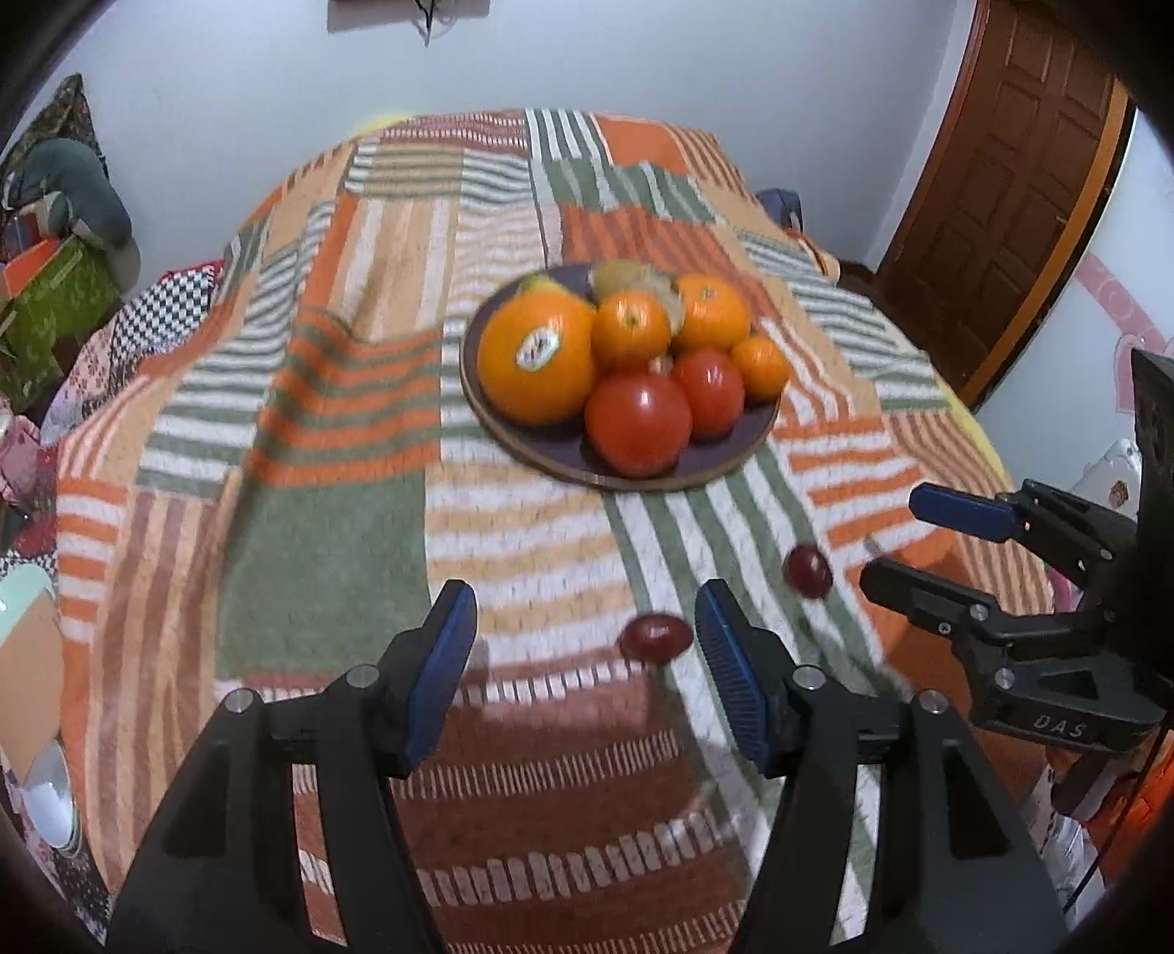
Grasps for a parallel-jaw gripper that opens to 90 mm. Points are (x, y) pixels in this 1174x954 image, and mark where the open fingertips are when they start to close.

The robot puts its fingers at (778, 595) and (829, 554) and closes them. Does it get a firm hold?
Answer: Yes

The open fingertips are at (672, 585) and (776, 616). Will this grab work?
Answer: No

